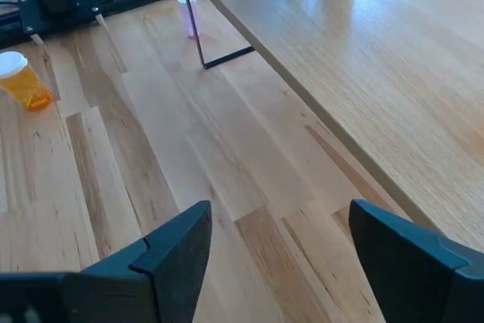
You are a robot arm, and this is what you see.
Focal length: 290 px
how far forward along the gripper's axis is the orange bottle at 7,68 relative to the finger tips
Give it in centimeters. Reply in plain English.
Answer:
Only counting the approach direction, the orange bottle at 7,68 is forward of the fingertip plane by 27.4 cm.
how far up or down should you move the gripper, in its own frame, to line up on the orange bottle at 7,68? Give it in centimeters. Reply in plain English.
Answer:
The gripper's vertical error to the orange bottle at 7,68, expressed in its own frame, is 4.0 cm up.
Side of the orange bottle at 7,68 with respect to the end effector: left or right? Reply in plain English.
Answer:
Relative to the end effector, the orange bottle at 7,68 falls on the left.
